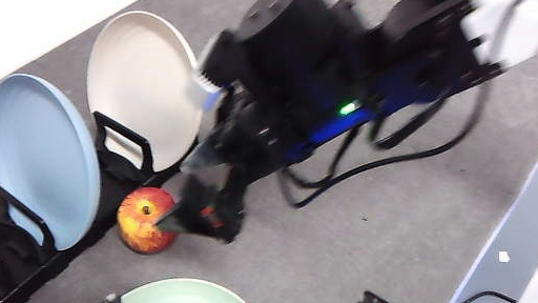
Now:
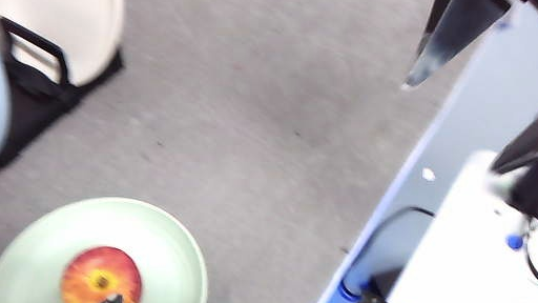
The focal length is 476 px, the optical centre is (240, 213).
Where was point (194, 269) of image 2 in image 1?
out of view
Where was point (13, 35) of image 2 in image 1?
[105, 127]
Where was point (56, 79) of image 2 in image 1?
[139, 166]
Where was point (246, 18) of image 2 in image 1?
hidden
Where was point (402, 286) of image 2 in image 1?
out of view
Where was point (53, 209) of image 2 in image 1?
[129, 287]
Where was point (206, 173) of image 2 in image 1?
[274, 256]
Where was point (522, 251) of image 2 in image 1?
out of view
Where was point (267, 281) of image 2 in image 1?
out of view
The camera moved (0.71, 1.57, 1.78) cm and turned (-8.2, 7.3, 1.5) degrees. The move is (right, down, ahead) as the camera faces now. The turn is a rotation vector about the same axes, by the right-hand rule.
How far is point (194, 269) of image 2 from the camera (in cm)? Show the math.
Same point in image 1: out of view, so can't triangulate
Estimated depth ≈ 46.6 cm
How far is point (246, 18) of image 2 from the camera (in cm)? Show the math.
Same point in image 1: hidden, so can't triangulate
Estimated depth ≈ 68.1 cm
